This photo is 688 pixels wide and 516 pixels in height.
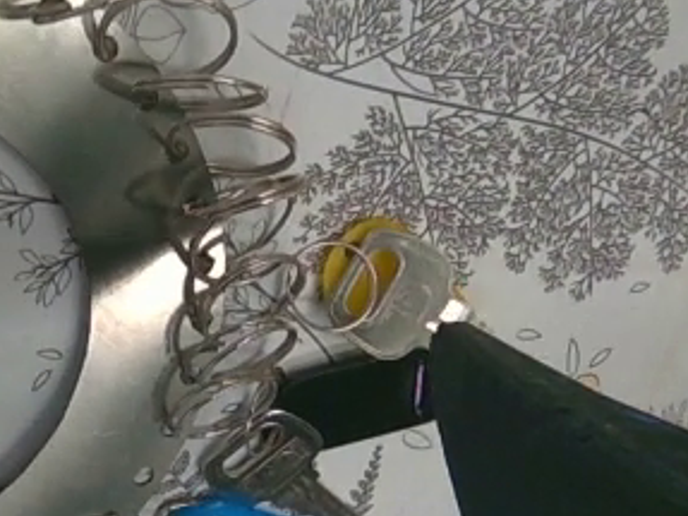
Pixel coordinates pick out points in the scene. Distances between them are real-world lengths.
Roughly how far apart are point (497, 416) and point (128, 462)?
0.282 ft

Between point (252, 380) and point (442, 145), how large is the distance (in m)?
0.061

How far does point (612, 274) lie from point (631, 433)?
137mm

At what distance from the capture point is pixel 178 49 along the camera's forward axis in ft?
0.524

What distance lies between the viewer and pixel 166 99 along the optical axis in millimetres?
159

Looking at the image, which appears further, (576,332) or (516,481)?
(576,332)

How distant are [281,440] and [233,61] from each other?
8.1cm

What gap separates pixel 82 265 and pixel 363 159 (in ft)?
0.194

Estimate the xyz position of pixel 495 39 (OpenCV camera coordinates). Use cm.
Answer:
(2.9, -4.3, 19.4)

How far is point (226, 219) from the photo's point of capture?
0.578ft

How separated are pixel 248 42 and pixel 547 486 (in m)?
0.092

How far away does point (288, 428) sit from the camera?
199 mm

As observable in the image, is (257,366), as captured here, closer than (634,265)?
Yes

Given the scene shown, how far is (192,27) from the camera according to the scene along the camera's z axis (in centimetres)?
16.0

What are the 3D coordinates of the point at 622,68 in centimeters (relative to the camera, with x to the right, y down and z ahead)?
(5.8, -4.1, 21.4)

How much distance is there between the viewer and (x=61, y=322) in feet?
0.549

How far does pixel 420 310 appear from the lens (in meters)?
0.193

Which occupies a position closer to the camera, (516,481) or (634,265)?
(516,481)

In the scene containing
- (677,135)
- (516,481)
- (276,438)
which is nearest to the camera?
(516,481)

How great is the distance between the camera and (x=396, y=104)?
0.187 metres

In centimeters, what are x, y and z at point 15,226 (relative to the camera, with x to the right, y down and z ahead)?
(-5.6, -0.5, 15.6)

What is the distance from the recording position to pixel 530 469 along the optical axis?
0.117 m

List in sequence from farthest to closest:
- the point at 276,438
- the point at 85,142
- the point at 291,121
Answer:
1. the point at 276,438
2. the point at 291,121
3. the point at 85,142
